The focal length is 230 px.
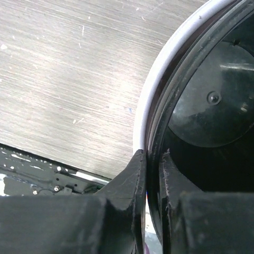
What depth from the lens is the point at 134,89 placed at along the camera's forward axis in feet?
1.434

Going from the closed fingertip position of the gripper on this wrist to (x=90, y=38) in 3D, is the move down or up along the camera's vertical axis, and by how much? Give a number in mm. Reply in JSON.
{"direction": "up", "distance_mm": 179}

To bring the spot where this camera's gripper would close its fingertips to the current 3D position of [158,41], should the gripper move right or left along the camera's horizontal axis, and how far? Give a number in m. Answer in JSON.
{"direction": "right", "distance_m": 0.039}

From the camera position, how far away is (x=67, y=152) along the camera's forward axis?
1.619 ft

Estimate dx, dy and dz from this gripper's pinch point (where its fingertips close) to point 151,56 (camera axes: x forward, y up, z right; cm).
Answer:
(26.9, 14.8, 2.8)

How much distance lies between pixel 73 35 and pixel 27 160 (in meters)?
0.274

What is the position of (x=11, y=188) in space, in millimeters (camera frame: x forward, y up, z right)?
(533, -134, -249)

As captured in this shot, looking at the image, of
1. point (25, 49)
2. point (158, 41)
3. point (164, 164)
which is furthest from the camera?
point (25, 49)

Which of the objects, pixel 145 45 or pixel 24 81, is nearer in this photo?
pixel 145 45

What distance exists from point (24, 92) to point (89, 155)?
17.6 cm

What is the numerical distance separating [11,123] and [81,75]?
0.178 meters

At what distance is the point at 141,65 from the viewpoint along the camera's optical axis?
42.4 centimetres

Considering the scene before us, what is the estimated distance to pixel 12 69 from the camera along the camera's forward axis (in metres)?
0.466

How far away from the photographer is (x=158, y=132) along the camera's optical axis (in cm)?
12.8

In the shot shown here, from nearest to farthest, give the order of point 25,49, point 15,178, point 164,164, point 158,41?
point 164,164 < point 158,41 < point 25,49 < point 15,178

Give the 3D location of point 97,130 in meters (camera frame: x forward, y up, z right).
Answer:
(0.471, -0.007, -0.056)

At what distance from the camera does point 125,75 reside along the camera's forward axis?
1.426 feet

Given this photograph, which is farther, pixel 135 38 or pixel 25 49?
pixel 25 49

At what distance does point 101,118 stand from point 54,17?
19.8cm

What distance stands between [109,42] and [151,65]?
85 mm

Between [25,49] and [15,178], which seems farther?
[15,178]

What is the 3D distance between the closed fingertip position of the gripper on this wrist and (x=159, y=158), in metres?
0.022

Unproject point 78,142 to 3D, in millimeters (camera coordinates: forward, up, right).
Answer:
(484, -32, -97)

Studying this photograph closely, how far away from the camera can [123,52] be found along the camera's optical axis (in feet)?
1.392

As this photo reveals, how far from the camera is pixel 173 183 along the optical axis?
8.9 cm

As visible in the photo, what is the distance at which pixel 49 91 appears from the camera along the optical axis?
0.465 m
